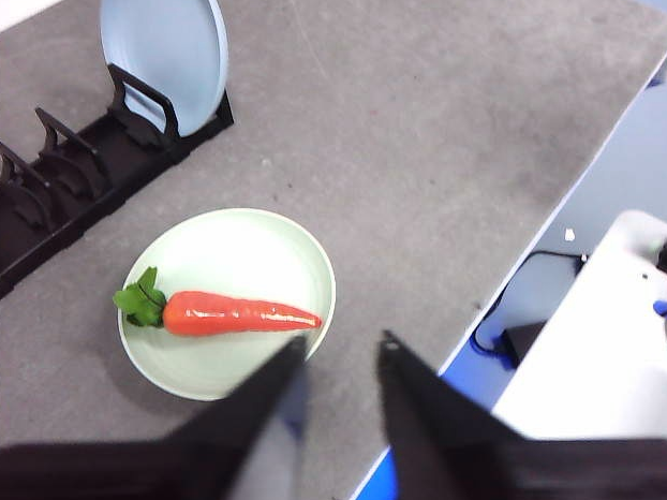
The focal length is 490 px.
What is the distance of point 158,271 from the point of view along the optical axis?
48.1 cm

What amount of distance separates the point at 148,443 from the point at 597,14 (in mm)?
894

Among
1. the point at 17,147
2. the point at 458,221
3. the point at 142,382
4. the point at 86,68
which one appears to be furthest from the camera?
the point at 86,68

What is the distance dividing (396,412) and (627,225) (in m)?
0.529

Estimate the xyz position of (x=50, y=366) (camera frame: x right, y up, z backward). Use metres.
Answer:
(-0.257, -0.106, -0.452)

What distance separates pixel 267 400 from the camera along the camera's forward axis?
9.2 cm

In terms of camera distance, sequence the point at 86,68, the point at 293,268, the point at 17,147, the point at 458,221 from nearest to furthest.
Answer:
the point at 293,268
the point at 458,221
the point at 17,147
the point at 86,68

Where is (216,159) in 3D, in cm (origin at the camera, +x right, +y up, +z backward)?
(-14.0, 10.9, -58.6)

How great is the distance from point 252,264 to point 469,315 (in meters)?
0.223

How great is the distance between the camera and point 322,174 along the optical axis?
573mm

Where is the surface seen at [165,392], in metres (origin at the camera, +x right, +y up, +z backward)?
(-0.149, -0.126, -0.438)

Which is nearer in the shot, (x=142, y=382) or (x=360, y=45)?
(x=142, y=382)

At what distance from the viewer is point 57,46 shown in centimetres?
70.4

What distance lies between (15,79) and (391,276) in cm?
57.7

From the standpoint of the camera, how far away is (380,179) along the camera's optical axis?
569 millimetres

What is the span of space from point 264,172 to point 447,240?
227 mm

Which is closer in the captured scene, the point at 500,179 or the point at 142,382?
the point at 142,382

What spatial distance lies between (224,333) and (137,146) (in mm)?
274

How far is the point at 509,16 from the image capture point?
0.738 metres

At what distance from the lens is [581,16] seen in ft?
2.423

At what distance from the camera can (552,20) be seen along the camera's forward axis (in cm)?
73.2

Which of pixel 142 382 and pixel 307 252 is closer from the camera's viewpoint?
pixel 142 382

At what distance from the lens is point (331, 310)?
45.6 centimetres
